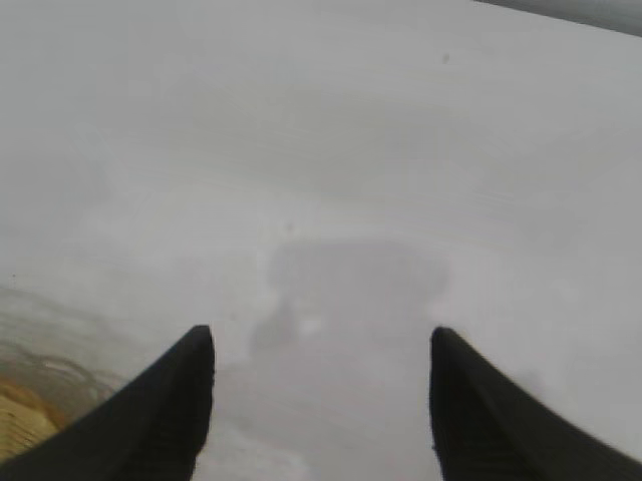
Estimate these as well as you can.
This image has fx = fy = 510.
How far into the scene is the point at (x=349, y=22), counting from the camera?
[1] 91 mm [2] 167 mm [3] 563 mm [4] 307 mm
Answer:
4
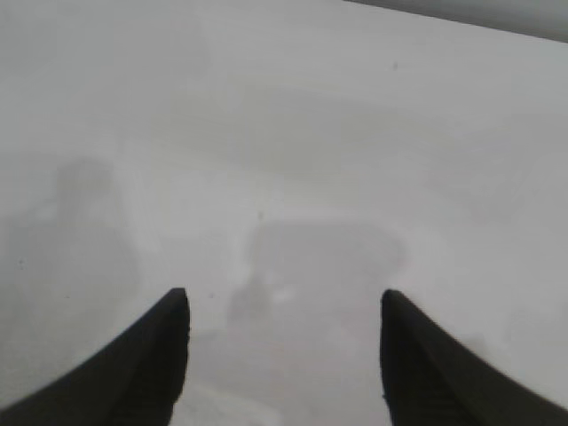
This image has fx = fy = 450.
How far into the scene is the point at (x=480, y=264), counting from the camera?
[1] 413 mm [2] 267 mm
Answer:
2
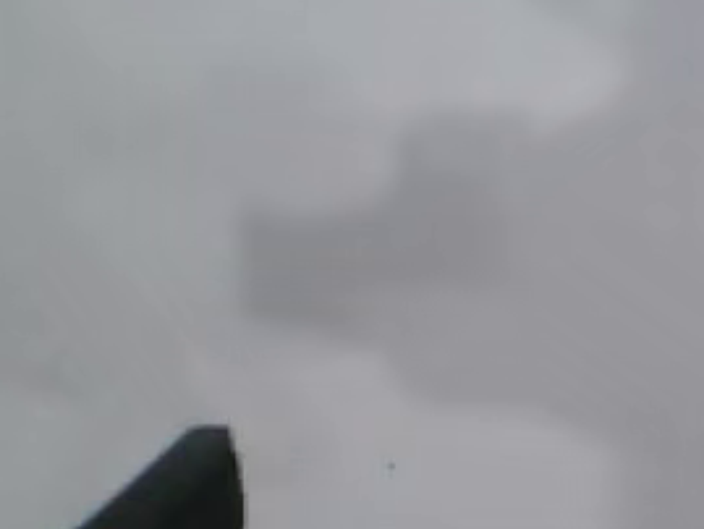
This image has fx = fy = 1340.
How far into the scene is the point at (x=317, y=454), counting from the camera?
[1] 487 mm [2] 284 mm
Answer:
2
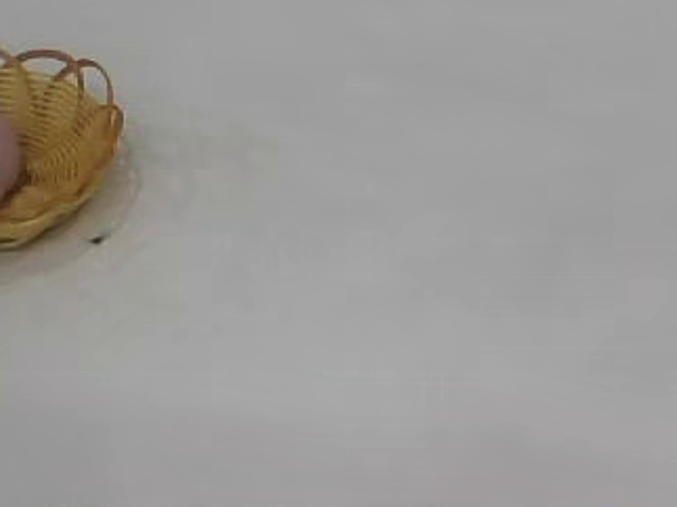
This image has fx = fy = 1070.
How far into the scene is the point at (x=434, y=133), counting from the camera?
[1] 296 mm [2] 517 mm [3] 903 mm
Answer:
2
